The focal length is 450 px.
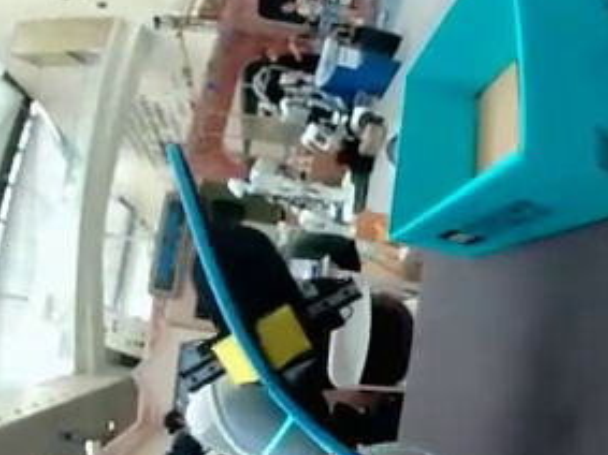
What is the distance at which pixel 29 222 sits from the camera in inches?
262.27

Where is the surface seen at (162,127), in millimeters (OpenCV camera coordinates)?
(-2287, -1698, 7045)

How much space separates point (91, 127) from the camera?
6.608 metres

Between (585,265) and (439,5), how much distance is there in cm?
381.6

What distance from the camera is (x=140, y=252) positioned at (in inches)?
289.32

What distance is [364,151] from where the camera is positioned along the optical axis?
4.905 metres

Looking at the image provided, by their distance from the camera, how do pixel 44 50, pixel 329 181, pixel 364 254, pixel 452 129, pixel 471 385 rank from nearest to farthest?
pixel 471 385
pixel 452 129
pixel 364 254
pixel 329 181
pixel 44 50

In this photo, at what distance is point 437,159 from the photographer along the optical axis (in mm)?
700

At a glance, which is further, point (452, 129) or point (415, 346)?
point (415, 346)

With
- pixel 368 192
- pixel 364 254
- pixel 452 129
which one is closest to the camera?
pixel 452 129

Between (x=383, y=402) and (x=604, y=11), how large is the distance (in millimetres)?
2083

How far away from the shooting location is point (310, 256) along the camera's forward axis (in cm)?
290.2

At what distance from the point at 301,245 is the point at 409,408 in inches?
85.64

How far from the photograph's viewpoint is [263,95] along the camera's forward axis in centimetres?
593.0

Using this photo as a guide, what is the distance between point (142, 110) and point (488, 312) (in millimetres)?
7297

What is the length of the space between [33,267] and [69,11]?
4266 millimetres

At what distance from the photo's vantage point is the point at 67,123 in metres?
6.981

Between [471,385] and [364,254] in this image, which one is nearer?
[471,385]

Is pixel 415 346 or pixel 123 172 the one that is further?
pixel 123 172

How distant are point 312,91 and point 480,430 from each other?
5.017m

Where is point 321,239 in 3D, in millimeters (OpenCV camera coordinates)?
(114, 78, 3008)

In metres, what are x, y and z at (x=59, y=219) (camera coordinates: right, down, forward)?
(-4.019, -0.309, 6.724)

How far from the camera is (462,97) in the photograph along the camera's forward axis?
72.9 centimetres
